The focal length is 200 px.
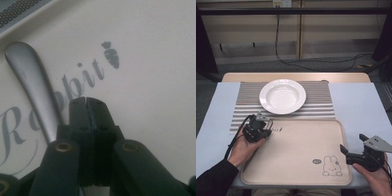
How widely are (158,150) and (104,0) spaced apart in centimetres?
10.5

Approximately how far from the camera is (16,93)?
0.112 m

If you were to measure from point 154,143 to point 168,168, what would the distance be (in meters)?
0.014

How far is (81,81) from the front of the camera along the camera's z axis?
0.398 feet

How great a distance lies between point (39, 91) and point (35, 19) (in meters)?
0.047

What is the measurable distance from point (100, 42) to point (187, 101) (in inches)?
2.47

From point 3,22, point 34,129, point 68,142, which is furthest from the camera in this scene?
point 3,22

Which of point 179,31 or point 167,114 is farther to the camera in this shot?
point 179,31

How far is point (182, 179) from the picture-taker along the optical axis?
0.112 m

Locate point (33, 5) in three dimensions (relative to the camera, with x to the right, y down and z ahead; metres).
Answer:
(-0.046, -0.066, 0.139)

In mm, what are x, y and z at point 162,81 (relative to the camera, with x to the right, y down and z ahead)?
(38, -10, 130)

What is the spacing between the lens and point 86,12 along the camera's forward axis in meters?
0.139

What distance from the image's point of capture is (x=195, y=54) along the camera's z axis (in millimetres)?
141

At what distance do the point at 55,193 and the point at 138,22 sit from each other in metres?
0.127

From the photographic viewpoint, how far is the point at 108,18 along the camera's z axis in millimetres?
141

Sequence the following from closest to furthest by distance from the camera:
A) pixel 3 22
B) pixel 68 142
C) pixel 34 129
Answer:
pixel 68 142
pixel 34 129
pixel 3 22

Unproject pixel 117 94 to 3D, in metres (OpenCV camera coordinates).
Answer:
(0.011, -0.002, 0.122)

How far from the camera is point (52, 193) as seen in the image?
48mm

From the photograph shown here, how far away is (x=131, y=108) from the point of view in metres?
0.121

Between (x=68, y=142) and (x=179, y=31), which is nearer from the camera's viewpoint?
(x=68, y=142)

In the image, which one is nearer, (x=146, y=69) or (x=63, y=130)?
(x=63, y=130)

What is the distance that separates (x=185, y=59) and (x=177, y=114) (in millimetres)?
38

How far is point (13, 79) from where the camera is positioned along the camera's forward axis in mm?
114
